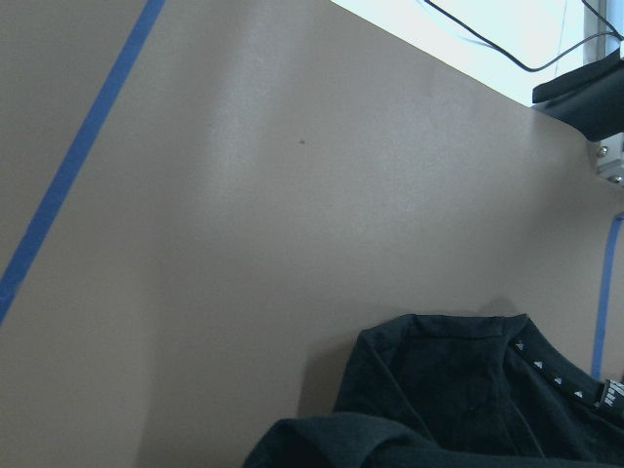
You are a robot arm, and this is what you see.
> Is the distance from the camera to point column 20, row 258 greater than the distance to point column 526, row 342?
No
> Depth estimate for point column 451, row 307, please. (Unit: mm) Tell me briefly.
Somewhere near 320 millimeters.
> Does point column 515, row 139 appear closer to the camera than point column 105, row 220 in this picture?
No
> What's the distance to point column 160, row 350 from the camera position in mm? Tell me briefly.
Roughly 253 millimeters from the viewpoint.
